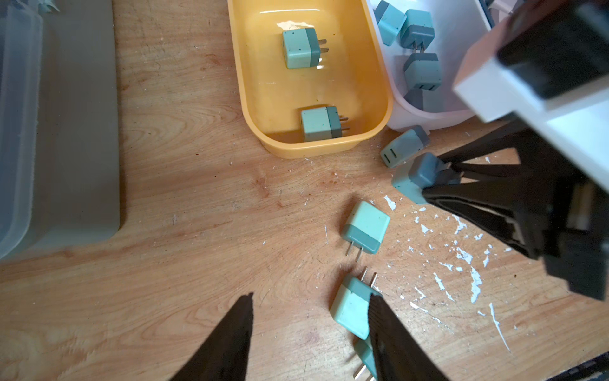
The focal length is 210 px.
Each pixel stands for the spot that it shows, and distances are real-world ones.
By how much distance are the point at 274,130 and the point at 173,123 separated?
0.128 metres

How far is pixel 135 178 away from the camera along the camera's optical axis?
25.0cm

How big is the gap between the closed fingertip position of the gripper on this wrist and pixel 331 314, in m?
0.154

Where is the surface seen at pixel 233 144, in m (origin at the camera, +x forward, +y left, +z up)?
(0.272, 0.095, 0.048)

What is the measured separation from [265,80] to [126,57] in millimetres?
185

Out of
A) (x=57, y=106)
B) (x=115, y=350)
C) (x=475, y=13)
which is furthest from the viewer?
(x=475, y=13)

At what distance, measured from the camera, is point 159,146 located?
0.858 feet

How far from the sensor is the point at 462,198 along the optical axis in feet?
0.524

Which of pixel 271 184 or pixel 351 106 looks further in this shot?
pixel 351 106

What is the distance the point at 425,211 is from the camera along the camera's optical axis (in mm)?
280

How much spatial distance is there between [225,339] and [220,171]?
0.719ft

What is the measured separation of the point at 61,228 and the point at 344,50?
14.12 inches

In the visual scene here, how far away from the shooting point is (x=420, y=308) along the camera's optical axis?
0.251m

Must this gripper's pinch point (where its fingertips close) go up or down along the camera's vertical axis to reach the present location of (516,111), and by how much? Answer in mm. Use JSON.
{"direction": "up", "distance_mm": 81}

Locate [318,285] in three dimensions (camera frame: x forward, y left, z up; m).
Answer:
(0.245, -0.013, -0.108)

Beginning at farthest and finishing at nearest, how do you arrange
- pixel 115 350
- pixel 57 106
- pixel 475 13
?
pixel 475 13
pixel 115 350
pixel 57 106

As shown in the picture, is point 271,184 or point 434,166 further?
point 271,184

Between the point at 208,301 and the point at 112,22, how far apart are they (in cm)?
34.8

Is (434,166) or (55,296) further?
(55,296)

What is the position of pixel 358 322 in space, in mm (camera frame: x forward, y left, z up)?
(217, -51, -131)

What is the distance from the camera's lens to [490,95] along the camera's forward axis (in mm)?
97

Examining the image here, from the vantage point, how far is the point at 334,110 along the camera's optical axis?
26.4cm

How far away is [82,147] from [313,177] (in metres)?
0.222

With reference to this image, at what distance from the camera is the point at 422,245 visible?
0.883ft

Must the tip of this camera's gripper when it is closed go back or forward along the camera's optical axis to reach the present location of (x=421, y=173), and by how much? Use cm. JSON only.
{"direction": "forward", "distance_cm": 9.0}

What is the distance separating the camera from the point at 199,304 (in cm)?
22.7

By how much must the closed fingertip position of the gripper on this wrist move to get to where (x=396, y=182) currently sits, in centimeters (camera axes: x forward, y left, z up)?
(12.5, -9.1, 5.2)
